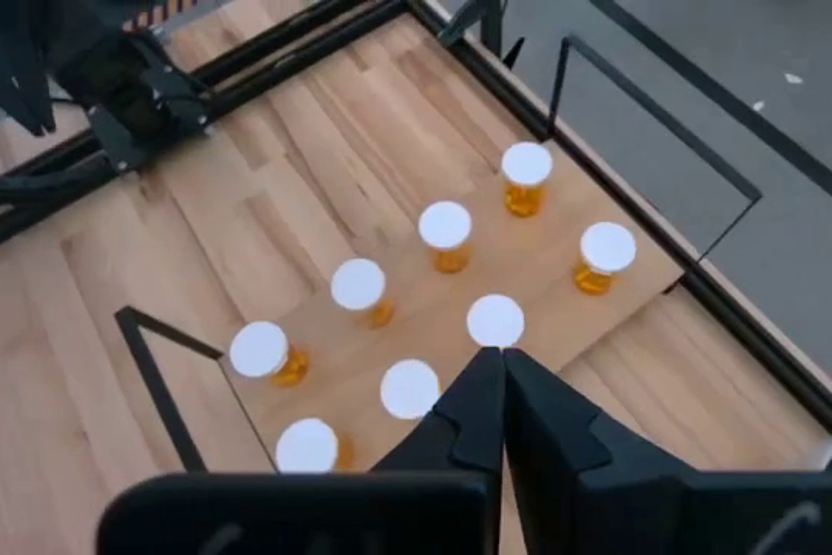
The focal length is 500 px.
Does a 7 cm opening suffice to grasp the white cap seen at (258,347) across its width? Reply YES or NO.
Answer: YES
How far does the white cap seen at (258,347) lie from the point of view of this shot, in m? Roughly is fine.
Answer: 0.40 m or so.
